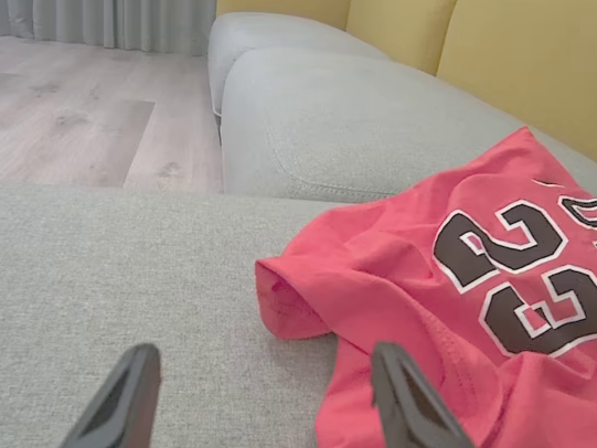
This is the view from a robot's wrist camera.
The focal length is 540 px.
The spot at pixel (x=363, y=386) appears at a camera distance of 8.6 inches.
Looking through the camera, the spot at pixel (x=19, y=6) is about 133.6 inches away.
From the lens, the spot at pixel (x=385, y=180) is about 26.4 inches away.
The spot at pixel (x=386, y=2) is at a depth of 86.7 inches.
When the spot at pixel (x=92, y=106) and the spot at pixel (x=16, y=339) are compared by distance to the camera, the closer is the spot at pixel (x=16, y=339).
